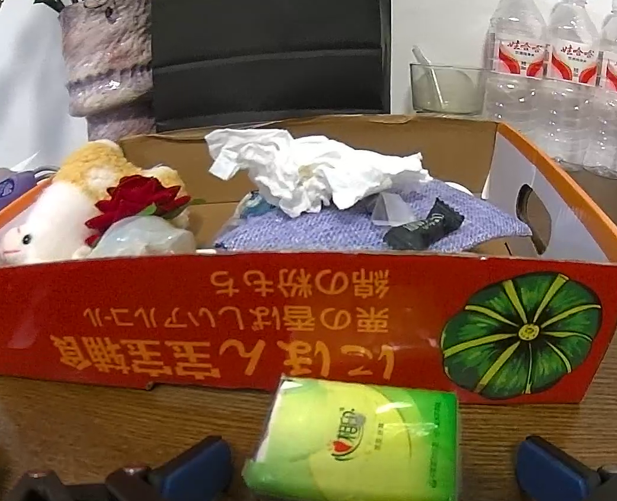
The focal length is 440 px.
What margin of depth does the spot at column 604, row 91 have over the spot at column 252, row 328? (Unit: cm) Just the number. 23.7
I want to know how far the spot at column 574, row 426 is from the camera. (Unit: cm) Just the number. 14.3
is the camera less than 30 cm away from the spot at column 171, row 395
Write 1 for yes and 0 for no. 1
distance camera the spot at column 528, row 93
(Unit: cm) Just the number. 42.4
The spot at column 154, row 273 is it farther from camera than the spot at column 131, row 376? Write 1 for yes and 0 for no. 0
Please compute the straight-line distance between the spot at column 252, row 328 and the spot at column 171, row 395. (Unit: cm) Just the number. 6.2
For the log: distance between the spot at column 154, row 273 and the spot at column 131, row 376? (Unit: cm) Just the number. 6.4
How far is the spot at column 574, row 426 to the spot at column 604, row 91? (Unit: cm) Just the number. 41.9
